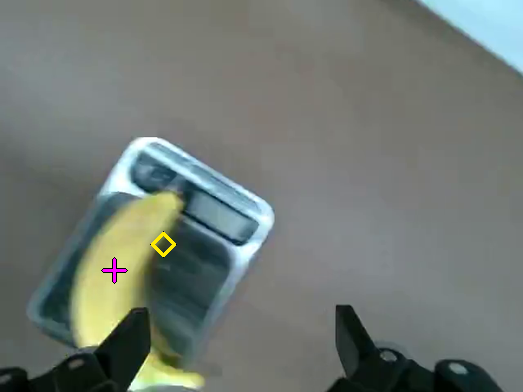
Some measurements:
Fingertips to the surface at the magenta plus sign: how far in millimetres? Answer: About 154mm.
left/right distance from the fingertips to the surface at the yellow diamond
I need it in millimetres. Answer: Left: 84mm.
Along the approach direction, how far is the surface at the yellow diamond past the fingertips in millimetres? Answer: About 138mm.
